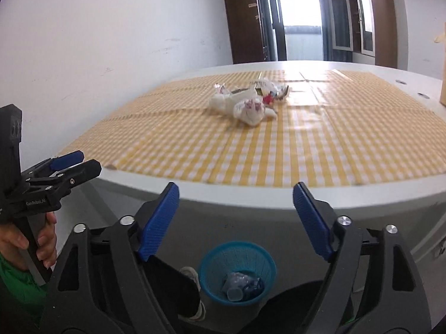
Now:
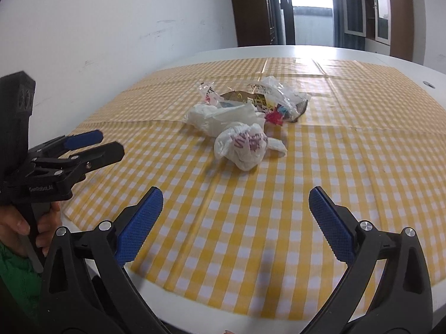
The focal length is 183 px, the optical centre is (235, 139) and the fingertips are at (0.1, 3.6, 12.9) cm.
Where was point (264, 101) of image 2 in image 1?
[261, 92]
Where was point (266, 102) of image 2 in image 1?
[262, 93]
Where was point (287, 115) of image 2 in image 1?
[276, 95]
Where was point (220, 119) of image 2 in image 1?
[235, 99]
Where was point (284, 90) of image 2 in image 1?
[274, 84]
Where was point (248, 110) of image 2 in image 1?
[252, 92]
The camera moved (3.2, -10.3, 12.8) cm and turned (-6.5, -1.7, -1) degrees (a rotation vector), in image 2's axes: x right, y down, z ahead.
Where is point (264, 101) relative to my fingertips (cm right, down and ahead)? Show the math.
Same point in image 1: (261, 92)
Lens distortion: small
Corrected for the turn = (261, 92) rotated by (6.5, 1.7, 1) degrees = (269, 69)
Disparity in y = 69 - 101 = -32 px
Pixels from centre = 69 - 139 = -70 px
Depth = (focal length × move down - pixels from centre × move ahead) / disparity = (183 × (-10.3) - (-70) × 12.8) / (-32) = (-1884.9 - (-896)) / (-32) = -988.9 / (-32) = 30.9 cm
Right of the camera ≈ 5.0 cm
Down from the camera ≈ -6.5 cm
Offset = (right, down, depth) - fingertips = (5.0, -6.5, 30.9) - (0.1, 3.6, 12.9) = (4.9, -10.1, 18.0) cm
If I closed now, would that point be between the fingertips? no
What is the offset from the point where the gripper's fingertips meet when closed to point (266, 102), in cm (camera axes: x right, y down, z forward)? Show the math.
Same point in image 1: (262, 93)
Lens distortion: small
Corrected for the turn = (262, 93) rotated by (6.5, 1.7, 1) degrees = (270, 70)
Disparity in y = 70 - 102 = -32 px
Pixels from centre = 70 - 139 = -69 px
Depth = (focal length × move down - pixels from centre × move ahead) / disparity = (183 × (-10.3) - (-69) × 12.8) / (-32) = (-1884.9 - (-883.2)) / (-32) = -1001.7 / (-32) = 31.3 cm
Right of the camera ≈ 5.3 cm
Down from the camera ≈ -6.5 cm
Offset = (right, down, depth) - fingertips = (5.3, -6.5, 31.3) - (0.1, 3.6, 12.9) = (5.2, -10.1, 18.4) cm
If I closed now, would that point be between the fingertips? no
